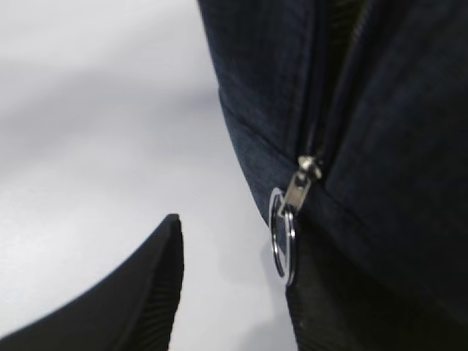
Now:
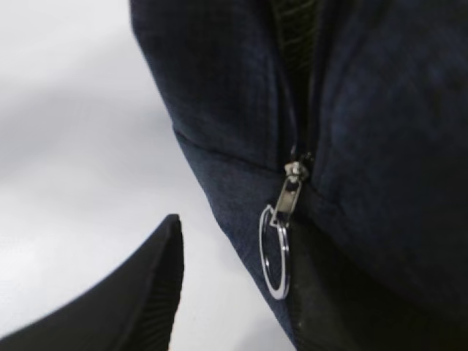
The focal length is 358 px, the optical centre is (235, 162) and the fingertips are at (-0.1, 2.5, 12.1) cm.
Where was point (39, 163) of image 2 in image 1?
[77, 141]
